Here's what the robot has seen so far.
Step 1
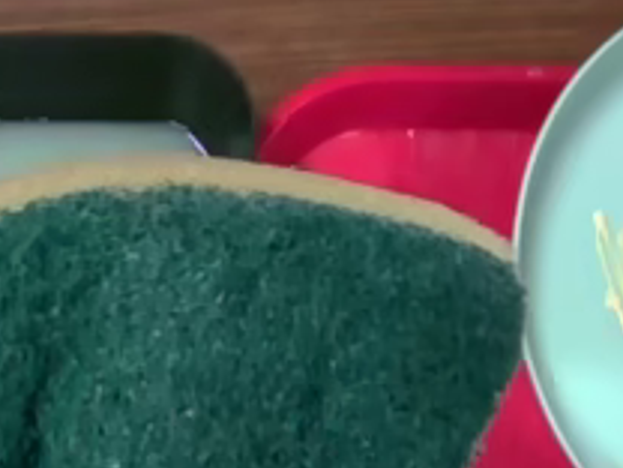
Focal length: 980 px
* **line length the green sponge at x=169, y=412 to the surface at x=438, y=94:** 0.250 m.
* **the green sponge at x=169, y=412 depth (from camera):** 0.073 m.
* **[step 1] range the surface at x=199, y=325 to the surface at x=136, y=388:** 0.007 m.
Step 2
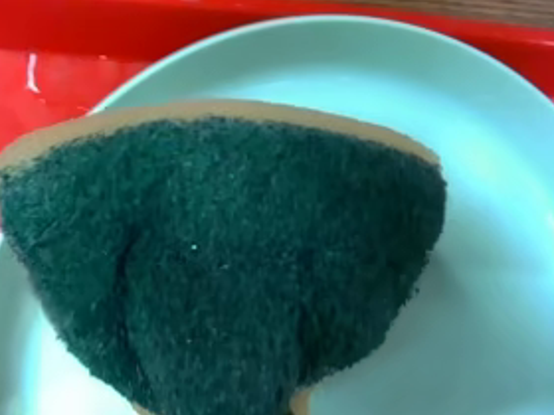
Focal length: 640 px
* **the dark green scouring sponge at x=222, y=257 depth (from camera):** 0.078 m.
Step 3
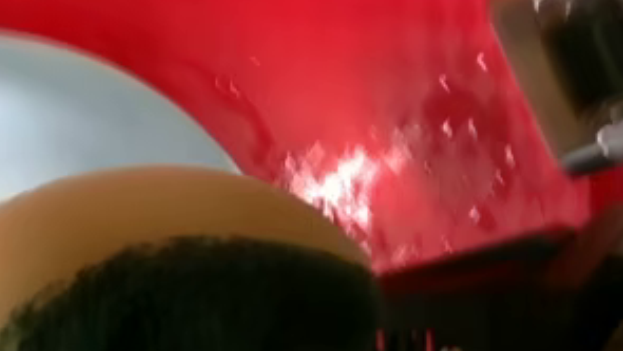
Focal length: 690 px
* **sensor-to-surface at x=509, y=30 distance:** 0.134 m.
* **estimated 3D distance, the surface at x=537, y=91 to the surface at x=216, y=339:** 0.080 m.
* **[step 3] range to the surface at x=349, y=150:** 0.241 m.
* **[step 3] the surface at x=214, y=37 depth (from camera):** 0.209 m.
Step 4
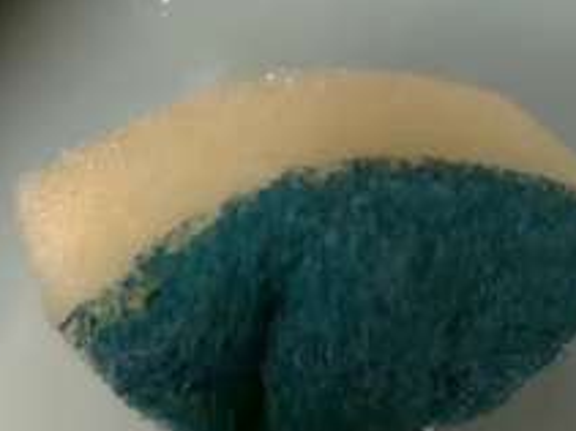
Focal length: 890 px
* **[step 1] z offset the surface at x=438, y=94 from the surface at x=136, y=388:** 0.238 m.
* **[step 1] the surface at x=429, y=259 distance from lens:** 0.079 m.
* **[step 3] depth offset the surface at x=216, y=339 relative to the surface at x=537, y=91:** -0.052 m.
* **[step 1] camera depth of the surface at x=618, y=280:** 0.306 m.
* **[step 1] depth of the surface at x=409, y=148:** 0.316 m.
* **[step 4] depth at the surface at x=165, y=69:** 0.125 m.
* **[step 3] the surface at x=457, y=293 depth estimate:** 0.149 m.
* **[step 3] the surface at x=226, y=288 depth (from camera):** 0.083 m.
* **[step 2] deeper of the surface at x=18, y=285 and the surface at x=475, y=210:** The surface at x=475, y=210.
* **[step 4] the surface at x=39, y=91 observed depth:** 0.125 m.
